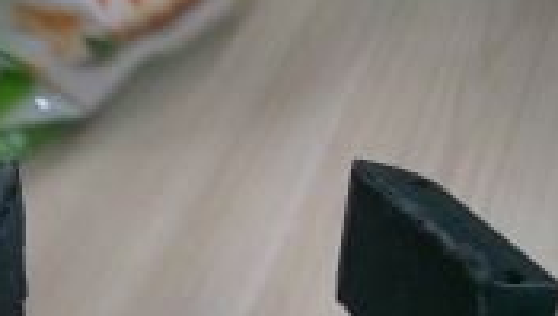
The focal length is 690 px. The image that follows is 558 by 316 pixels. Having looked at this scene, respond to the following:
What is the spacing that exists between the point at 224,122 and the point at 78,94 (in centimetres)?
5.7

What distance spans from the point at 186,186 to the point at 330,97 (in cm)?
6.5

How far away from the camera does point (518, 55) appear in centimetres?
28.5

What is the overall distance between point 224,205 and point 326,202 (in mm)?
32

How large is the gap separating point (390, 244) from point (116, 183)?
5.07 inches

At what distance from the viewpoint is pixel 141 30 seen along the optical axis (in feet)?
0.606

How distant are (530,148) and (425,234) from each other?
0.179m

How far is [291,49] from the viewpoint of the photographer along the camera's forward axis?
0.261m

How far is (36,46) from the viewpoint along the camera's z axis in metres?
0.174

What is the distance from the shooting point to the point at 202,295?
0.628 ft

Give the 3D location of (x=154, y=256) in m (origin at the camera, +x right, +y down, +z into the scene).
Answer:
(-0.035, 0.028, 0.195)

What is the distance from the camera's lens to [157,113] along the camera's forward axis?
22.9 cm

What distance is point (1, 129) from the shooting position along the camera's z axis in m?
0.191

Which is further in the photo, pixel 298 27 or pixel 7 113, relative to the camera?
pixel 298 27

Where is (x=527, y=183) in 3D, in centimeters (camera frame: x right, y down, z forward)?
(7.7, 0.8, 24.4)

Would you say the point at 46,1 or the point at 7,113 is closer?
the point at 46,1

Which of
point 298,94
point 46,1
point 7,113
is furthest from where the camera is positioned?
point 298,94

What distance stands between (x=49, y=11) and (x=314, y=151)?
101 mm

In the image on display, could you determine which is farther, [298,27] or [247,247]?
[298,27]

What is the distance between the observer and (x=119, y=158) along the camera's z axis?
0.213m

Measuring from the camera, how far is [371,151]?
9.38 inches

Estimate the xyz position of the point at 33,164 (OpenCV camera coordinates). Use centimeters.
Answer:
(-7.6, 0.2, 20.5)

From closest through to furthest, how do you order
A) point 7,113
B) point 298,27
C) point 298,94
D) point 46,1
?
point 46,1
point 7,113
point 298,94
point 298,27
